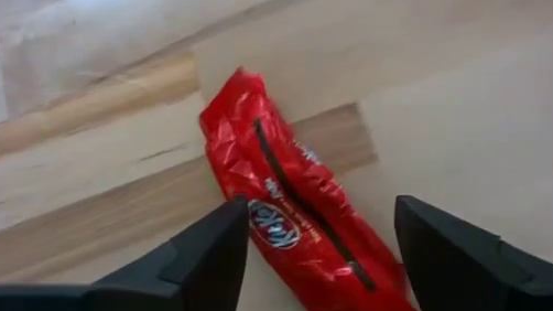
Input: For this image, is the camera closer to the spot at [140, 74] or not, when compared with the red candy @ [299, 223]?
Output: no
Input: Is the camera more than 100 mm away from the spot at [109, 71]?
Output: yes
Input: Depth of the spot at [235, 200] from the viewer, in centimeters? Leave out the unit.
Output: 10.4
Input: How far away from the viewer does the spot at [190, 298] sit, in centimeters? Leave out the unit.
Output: 6.3
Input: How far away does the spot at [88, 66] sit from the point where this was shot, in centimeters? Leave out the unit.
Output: 14.9
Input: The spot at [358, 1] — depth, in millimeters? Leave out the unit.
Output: 131
